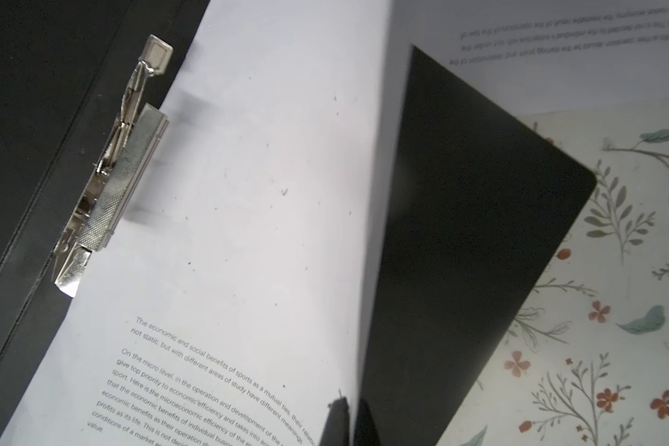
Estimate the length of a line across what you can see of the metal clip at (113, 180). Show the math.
Real size ~ 13.2 cm
Endpoints: (64, 292), (172, 48)
Apparent size = sqrt((172 - 64)**2 + (292 - 48)**2) = 267 px
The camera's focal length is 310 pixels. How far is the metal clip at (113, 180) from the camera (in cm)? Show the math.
Distance = focal length * real size / apparent size = 310 * 13.2 / 267 = 15.3 cm
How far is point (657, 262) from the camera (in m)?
0.175
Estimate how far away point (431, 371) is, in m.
0.176
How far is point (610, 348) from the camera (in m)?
0.178
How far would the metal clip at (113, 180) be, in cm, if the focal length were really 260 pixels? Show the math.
Distance = focal length * real size / apparent size = 260 * 13.2 / 267 = 12.9 cm
